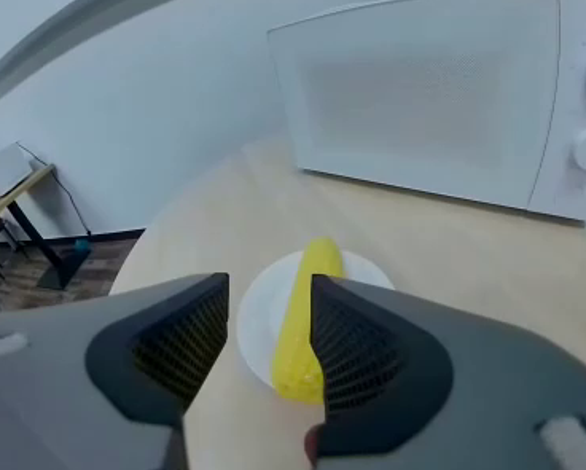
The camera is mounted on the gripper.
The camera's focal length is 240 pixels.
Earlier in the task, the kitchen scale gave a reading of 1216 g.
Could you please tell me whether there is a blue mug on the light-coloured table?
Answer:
No, there is no blue mug on the table.
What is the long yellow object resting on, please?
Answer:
A round white plate
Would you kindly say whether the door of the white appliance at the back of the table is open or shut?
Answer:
The door of the white appliance is shut.
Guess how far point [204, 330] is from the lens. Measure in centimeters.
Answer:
Approx. 9.0cm.
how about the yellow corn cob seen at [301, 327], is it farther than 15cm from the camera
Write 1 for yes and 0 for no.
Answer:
1
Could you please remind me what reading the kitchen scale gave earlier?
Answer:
The kitchen scale gave a reading of 1216 g.
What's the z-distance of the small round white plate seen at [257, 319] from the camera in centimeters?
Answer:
Approx. 24.8cm.
